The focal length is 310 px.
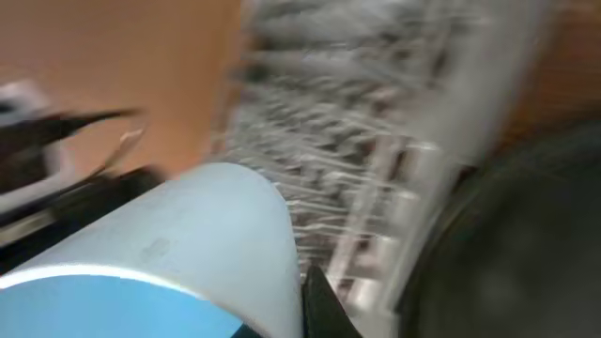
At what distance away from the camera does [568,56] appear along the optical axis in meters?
0.20

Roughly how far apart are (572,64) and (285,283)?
0.805ft

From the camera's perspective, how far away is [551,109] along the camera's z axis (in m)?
0.21

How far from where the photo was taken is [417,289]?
0.874 ft

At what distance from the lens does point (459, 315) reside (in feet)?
0.79

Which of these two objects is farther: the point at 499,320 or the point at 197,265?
the point at 499,320

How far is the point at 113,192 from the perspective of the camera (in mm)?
218

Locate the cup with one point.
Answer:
(161, 253)

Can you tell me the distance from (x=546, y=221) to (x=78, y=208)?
316 millimetres

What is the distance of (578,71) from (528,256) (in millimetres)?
128

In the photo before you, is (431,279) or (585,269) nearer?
(585,269)

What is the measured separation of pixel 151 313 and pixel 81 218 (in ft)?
0.43

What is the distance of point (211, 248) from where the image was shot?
0.221 ft

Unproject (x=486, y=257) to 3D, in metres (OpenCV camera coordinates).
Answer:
(0.143, 0.068, 0.229)

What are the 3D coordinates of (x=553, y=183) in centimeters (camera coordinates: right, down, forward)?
(17.0, 1.0, 20.1)

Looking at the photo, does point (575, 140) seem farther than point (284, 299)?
Yes

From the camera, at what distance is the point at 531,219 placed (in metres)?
0.21

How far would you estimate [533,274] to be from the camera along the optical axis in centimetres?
20.5
